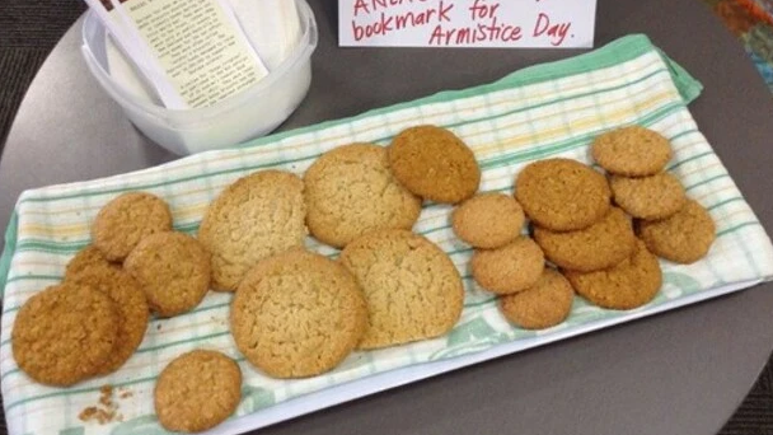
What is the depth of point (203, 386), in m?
0.642
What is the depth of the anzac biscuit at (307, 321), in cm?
66.4
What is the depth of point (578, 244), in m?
0.708
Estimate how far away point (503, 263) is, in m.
0.696
